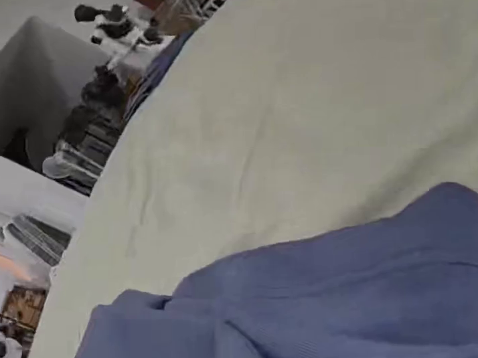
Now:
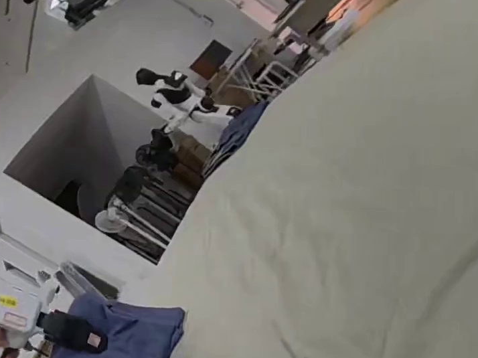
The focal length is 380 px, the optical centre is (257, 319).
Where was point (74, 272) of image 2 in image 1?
[26, 222]
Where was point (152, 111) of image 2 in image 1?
[94, 48]
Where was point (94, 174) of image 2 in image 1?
[41, 118]
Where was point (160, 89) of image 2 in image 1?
[100, 24]
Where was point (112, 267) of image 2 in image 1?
[64, 213]
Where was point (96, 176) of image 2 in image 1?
[44, 119]
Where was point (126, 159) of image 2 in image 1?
[73, 99]
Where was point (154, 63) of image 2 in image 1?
out of view
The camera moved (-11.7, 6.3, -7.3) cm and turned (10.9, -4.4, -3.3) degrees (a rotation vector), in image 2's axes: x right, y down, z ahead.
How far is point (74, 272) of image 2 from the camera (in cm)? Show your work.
In image 1: (26, 222)
Lens distortion: too large to triangulate
Depth by eye: about 430.2 cm
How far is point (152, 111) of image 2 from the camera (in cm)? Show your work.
In image 1: (94, 48)
Lens distortion: too large to triangulate
Depth by eye: about 451.3 cm
